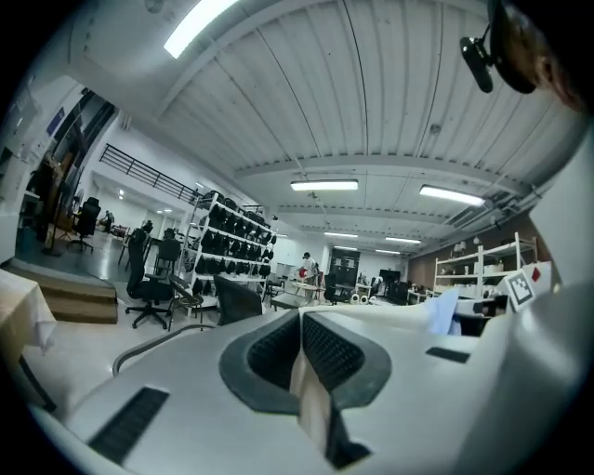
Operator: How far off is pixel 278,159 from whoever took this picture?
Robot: approx. 2.36 m
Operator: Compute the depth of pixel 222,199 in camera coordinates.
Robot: approx. 2.29 m
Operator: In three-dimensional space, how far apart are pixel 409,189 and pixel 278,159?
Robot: approx. 2.60 m
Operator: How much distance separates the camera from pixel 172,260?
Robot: approx. 2.14 m
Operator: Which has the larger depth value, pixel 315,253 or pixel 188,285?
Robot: pixel 315,253
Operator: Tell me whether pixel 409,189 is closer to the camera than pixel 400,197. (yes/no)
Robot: yes
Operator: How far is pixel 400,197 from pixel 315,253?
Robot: approx. 3.19 m
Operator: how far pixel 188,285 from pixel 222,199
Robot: approx. 1.54 m
